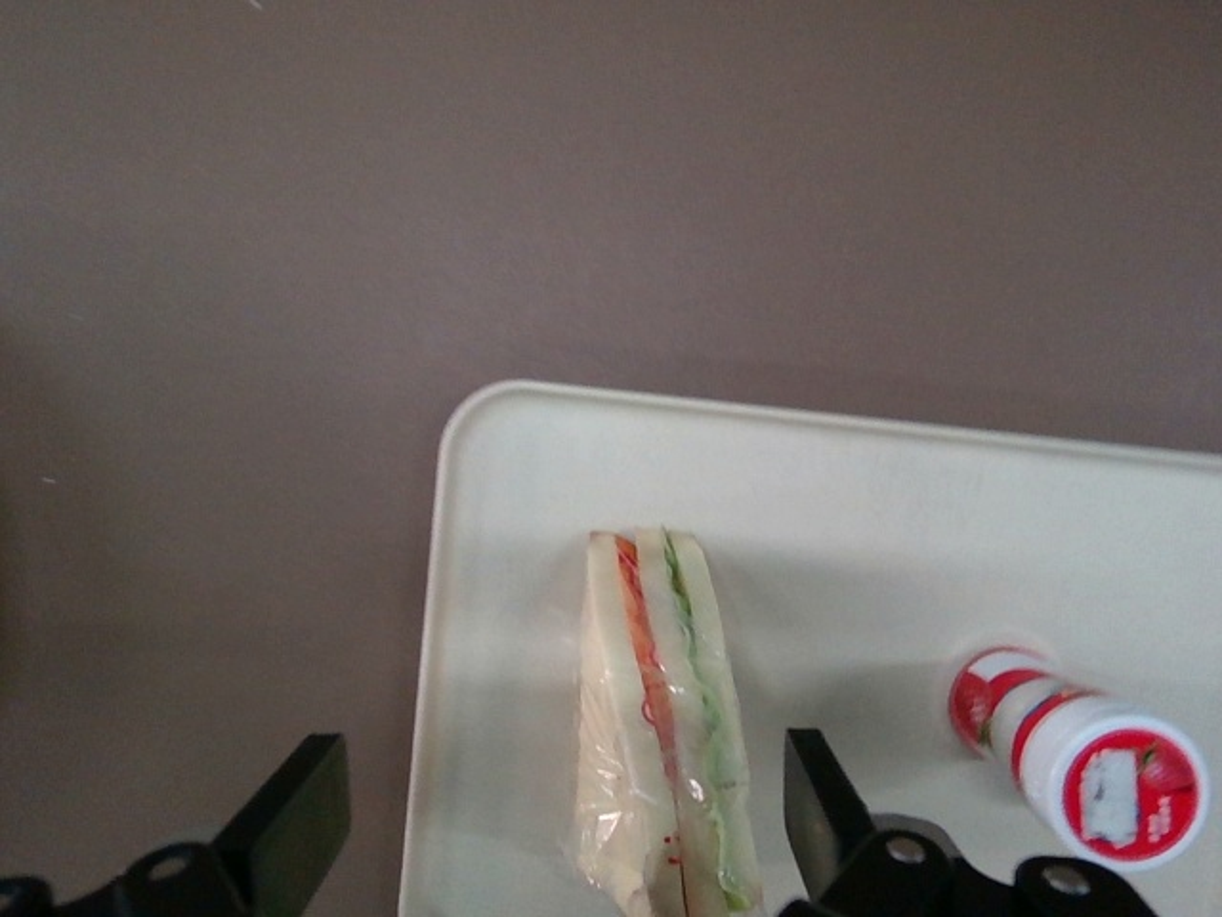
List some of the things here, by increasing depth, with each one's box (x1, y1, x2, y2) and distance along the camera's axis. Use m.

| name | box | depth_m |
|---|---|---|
| red and white bottle | [949, 648, 1209, 871] | 0.234 |
| wrapped sandwich | [575, 529, 762, 917] | 0.238 |
| white tray | [399, 382, 1222, 917] | 0.318 |

